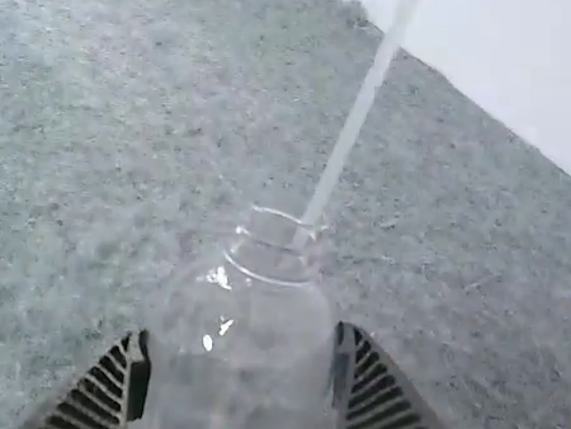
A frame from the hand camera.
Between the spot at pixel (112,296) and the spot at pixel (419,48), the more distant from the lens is the spot at pixel (419,48).
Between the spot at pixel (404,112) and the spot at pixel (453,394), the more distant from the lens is the spot at pixel (404,112).
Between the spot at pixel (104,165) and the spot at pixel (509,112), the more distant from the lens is the spot at pixel (509,112).
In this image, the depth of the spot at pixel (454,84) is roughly 45cm.
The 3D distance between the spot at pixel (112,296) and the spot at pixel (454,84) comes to 32cm.
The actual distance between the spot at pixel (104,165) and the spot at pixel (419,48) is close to 28cm.
